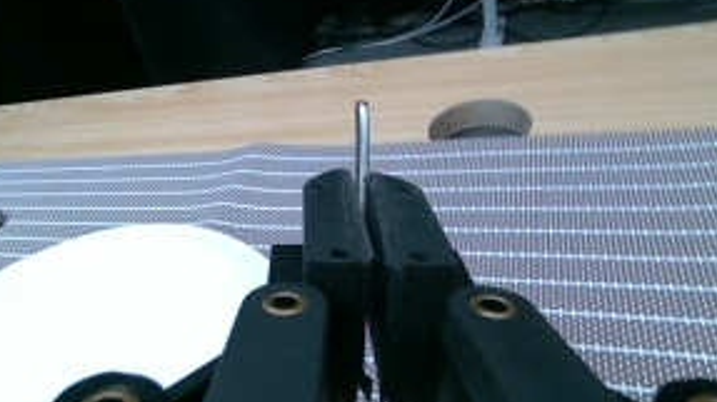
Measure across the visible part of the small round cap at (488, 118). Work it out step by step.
True size ≈ 4.9 cm
Edge pixels: (430, 121), (530, 117)
Apparent size = √((530 − 430)² + (121 − 117)²) = 100 px
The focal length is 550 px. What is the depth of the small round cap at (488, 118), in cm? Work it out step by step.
Distance = focal length × true size ÷ apparent size = 550 × 4.9 ÷ 100 = 26.9 cm
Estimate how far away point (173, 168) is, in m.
0.32
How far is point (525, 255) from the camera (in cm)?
19.9
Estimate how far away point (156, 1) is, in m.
1.32
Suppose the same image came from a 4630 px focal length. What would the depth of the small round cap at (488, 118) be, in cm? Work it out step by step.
Distance = focal length × true size ÷ apparent size = 4630 × 4.9 ÷ 100 = 226.9 cm
